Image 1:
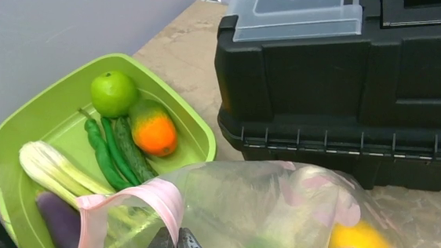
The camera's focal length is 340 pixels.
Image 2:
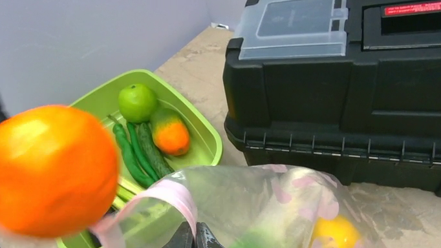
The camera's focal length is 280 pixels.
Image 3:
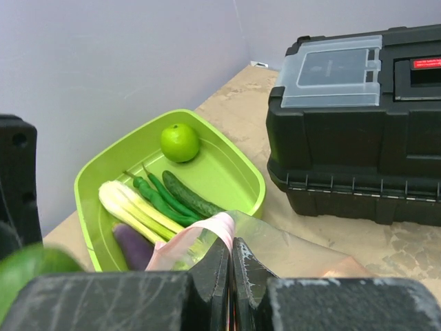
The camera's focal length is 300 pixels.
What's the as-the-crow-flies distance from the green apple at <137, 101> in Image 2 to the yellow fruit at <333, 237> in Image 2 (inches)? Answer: 16.6 inches
